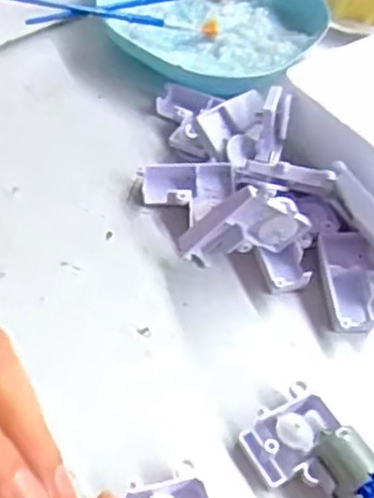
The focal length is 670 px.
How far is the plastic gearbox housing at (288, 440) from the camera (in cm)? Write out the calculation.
Edge pixels: (251, 464), (329, 410)
Real size ~ 3.6 cm
Apparent size = sqrt((329 - 251)**2 + (464 - 410)**2) = 95 px
Distance from the camera = focal length * real size / apparent size = 670 * 3.6 / 95 = 25.4 cm
